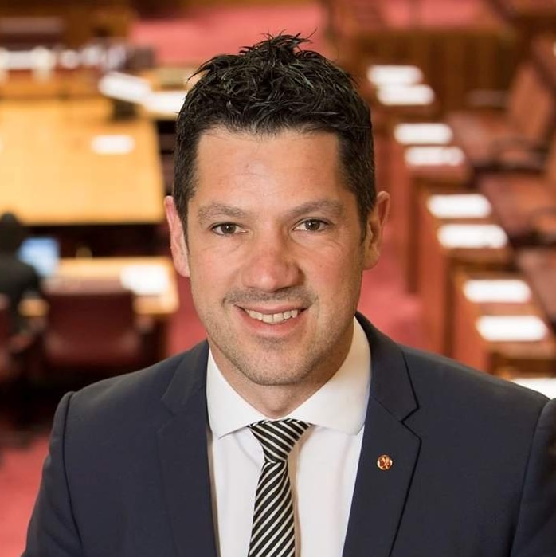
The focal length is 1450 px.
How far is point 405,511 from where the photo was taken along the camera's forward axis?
1920 millimetres

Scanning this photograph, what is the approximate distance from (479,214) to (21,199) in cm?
272

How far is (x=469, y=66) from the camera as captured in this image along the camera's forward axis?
11117mm

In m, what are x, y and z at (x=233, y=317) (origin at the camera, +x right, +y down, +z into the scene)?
(-0.06, 0.05, 1.86)

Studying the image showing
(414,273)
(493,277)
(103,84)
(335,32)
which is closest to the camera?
(493,277)

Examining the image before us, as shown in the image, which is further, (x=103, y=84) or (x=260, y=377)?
(x=103, y=84)

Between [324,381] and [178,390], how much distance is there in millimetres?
227

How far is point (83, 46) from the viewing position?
40.0ft

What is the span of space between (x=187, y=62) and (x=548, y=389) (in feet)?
27.7

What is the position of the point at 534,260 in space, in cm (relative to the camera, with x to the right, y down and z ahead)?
(117, -8, 662)

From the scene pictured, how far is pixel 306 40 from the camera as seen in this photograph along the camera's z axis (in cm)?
194

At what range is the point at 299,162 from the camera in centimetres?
183

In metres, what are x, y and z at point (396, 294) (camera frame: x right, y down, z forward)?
(0.68, 0.09, 8.36)

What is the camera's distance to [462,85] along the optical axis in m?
11.1

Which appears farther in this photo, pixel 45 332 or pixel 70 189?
pixel 70 189

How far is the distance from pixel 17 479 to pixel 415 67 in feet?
17.8

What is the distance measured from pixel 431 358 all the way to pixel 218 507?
38 centimetres

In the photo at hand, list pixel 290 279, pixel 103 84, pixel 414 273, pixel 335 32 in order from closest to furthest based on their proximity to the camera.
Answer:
pixel 290 279
pixel 414 273
pixel 103 84
pixel 335 32

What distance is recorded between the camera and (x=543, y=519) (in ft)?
6.17

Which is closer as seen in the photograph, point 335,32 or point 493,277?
point 493,277

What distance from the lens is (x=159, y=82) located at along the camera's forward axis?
1102 cm

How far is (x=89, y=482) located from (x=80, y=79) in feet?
30.1

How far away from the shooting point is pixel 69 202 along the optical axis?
841cm
